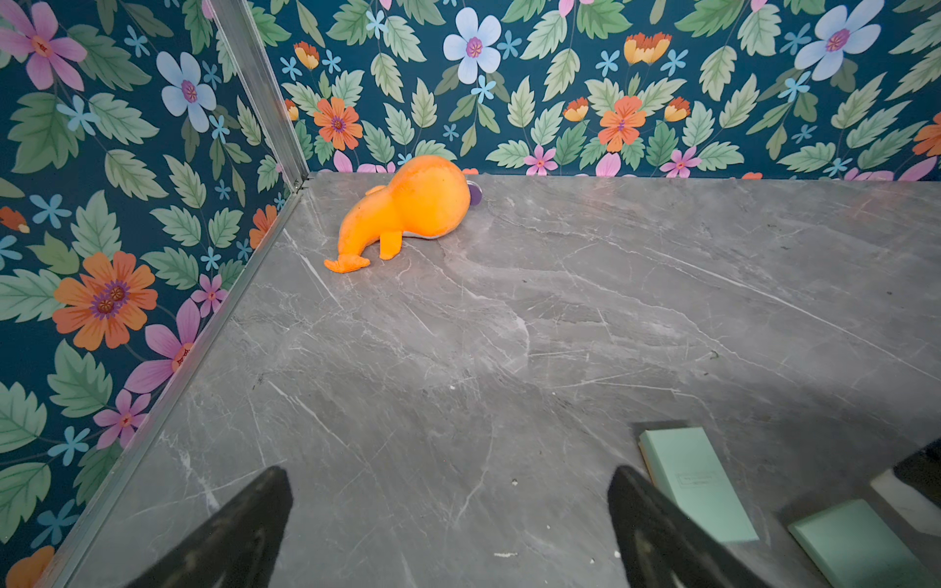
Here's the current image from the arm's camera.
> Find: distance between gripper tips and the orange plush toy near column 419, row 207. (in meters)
0.390 meters
